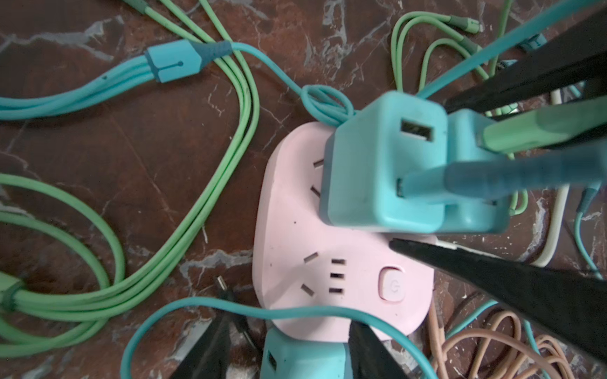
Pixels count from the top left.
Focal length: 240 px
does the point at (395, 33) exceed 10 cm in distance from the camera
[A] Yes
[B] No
[A]

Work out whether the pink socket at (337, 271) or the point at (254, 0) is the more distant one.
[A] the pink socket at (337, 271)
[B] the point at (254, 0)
[B]

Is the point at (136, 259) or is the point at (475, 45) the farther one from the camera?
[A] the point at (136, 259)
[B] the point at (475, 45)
[B]

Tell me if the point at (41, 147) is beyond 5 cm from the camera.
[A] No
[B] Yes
[B]

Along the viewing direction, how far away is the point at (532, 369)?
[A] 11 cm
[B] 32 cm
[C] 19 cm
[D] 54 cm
[C]

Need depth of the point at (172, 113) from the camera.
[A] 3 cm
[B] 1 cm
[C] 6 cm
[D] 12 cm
[D]

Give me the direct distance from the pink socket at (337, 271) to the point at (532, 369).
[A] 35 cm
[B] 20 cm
[B]

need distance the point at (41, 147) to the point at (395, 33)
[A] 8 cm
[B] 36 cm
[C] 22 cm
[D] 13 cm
[C]

